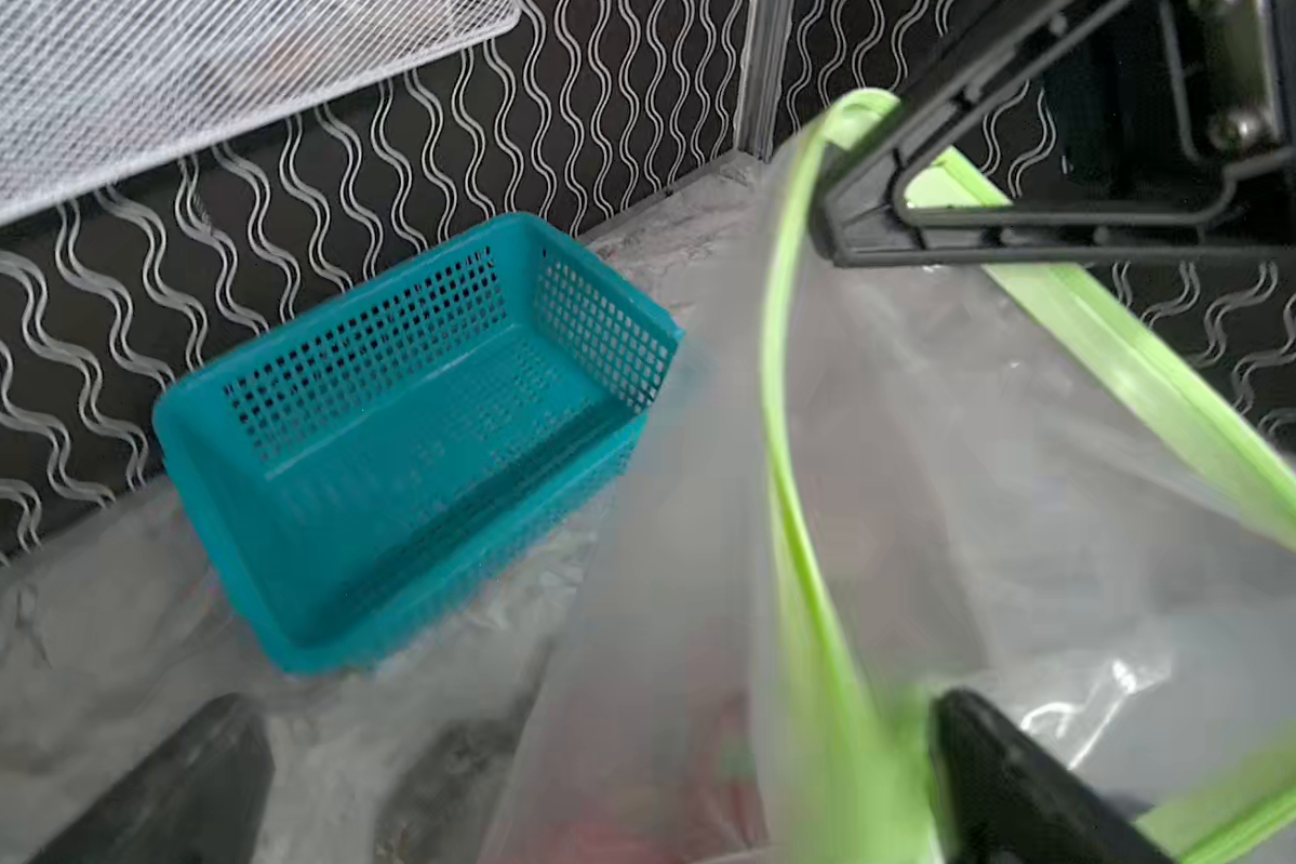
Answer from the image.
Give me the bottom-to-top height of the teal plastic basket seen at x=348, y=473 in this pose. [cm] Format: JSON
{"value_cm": 10.7}
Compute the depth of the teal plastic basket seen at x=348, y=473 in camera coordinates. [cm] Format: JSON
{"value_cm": 61.6}
